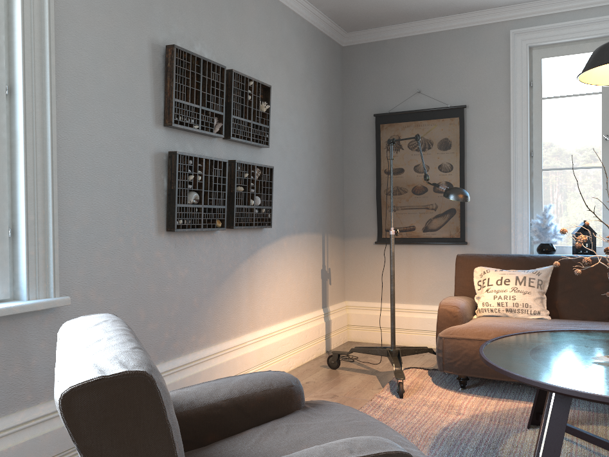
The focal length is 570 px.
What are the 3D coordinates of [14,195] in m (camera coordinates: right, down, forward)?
(-1.13, -0.13, 2.22)

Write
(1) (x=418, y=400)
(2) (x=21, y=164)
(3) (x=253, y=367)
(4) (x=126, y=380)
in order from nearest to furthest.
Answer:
(4) (x=126, y=380), (2) (x=21, y=164), (1) (x=418, y=400), (3) (x=253, y=367)

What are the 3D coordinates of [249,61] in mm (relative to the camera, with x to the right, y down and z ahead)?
(-355, -1086, 3715)

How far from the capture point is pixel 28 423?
2.20 meters

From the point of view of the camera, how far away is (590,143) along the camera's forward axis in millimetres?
4314

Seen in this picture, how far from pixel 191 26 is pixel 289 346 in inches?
87.7

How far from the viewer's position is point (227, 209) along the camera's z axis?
3.45 m

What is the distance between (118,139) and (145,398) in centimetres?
184

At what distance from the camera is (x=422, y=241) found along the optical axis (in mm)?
4811

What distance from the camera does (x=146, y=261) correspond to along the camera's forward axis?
9.27ft

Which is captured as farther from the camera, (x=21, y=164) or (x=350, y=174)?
(x=350, y=174)

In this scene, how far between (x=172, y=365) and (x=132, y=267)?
59cm

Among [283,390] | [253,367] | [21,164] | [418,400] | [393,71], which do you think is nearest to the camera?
[283,390]

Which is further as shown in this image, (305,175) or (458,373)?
(305,175)

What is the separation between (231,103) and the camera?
3.40 metres

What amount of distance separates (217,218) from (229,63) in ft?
3.24

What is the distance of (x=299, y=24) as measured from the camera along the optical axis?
14.3ft

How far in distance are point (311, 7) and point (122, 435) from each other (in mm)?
3969

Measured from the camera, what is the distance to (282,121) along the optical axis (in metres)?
4.11

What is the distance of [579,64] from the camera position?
14.2 ft

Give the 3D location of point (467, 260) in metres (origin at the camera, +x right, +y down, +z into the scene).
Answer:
(1.17, 0.23, 4.10)

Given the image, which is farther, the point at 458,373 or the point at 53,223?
the point at 458,373

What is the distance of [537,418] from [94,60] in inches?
108
